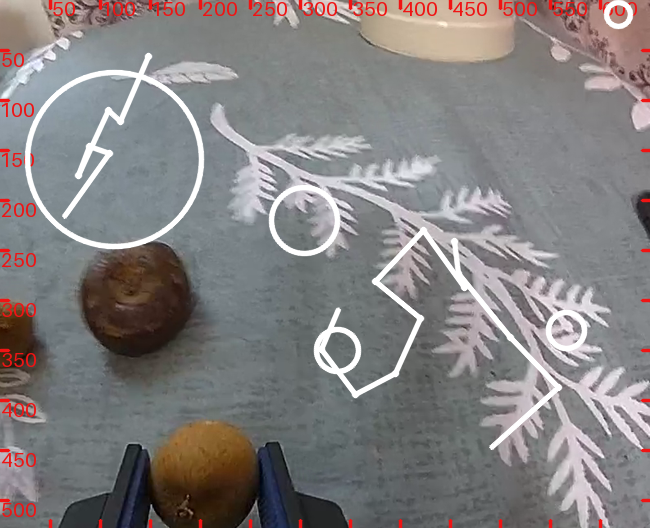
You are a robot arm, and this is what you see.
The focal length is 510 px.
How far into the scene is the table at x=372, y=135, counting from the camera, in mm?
about 254 mm

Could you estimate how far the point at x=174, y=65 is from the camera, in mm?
about 349 mm

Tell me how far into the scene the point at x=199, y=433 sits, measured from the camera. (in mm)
about 105 mm

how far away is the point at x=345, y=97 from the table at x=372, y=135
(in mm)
about 48 mm

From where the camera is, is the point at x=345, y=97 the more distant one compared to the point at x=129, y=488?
yes

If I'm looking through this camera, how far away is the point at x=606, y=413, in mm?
about 139 mm

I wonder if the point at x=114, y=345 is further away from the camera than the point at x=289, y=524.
yes

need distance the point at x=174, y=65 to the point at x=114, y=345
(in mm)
about 267 mm

